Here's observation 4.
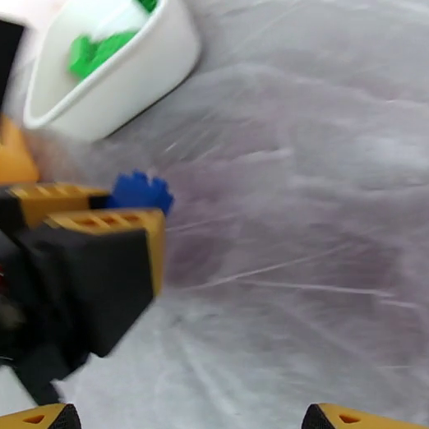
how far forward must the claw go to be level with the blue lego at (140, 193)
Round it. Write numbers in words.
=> Eleven centimetres
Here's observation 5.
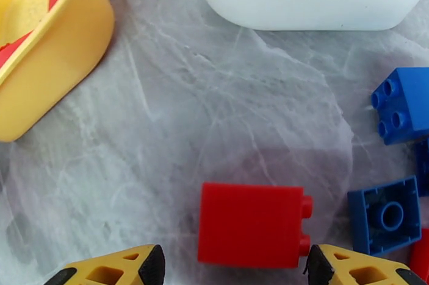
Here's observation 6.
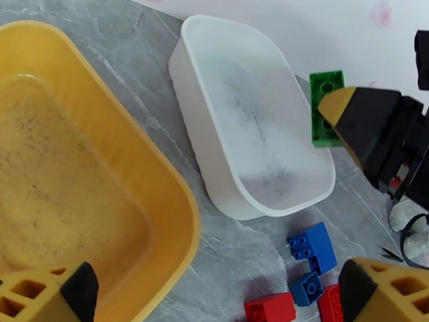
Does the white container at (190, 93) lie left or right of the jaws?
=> Left
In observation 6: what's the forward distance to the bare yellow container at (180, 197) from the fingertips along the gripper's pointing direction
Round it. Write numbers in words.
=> Eleven centimetres
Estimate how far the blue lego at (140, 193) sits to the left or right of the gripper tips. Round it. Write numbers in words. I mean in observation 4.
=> Left three centimetres
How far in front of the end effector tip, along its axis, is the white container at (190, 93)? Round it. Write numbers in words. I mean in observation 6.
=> Twenty-two centimetres
